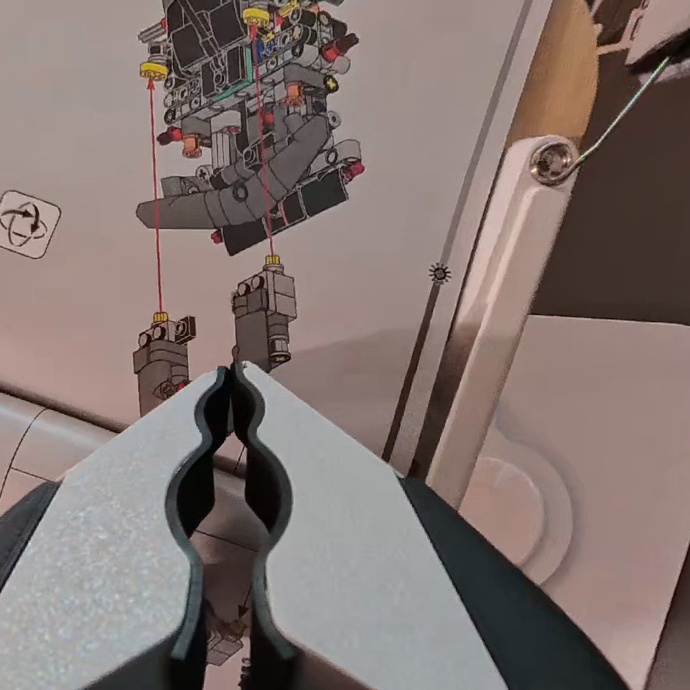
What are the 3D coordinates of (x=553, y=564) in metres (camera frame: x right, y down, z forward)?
(0.097, 0.109, 0.294)

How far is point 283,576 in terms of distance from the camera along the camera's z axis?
0.242ft

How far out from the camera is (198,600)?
0.07m

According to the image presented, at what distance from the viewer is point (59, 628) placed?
0.06 m

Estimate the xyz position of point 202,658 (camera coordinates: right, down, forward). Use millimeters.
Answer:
(-19, 42, 71)

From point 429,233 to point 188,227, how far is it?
66 millimetres

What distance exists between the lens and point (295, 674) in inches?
2.53

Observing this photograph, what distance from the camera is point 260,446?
10.0 centimetres

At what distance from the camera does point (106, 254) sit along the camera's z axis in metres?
0.15

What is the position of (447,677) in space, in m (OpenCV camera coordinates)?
(0.011, 0.038, 0.064)

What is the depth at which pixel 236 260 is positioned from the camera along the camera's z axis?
0.16 m

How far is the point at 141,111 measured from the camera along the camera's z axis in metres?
0.16

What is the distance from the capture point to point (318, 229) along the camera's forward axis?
16.5 cm
